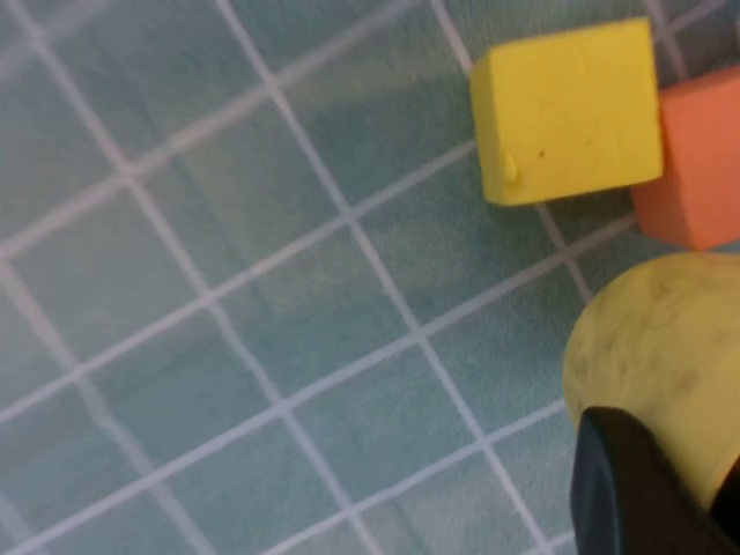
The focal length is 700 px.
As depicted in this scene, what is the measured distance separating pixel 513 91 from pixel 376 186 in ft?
0.174

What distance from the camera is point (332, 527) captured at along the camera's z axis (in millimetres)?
222

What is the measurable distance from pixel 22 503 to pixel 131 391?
5.3 centimetres

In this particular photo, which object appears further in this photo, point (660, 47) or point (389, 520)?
point (389, 520)

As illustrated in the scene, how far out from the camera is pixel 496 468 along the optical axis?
21.7 cm

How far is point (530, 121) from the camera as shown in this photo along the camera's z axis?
15.9 centimetres

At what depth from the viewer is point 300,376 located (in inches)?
8.34

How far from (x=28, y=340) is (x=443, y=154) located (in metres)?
0.134

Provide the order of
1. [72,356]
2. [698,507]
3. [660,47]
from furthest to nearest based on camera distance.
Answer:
1. [72,356]
2. [660,47]
3. [698,507]

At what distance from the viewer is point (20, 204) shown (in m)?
0.202

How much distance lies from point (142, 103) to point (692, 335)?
0.501ft

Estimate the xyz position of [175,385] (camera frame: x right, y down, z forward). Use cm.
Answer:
(-5.9, 3.1, 21.3)

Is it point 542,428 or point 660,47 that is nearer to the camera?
point 660,47

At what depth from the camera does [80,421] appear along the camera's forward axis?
216 mm

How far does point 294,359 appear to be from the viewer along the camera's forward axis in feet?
0.691

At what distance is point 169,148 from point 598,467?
146 mm

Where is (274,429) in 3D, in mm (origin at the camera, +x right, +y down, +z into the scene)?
(-30, 44, 216)

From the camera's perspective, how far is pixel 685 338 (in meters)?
0.110

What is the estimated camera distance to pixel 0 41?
0.627ft

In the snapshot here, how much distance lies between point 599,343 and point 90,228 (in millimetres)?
144

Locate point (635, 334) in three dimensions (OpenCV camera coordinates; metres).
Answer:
(0.046, 0.009, 0.124)

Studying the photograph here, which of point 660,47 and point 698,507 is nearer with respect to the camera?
point 698,507

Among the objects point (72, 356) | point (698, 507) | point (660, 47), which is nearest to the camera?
point (698, 507)
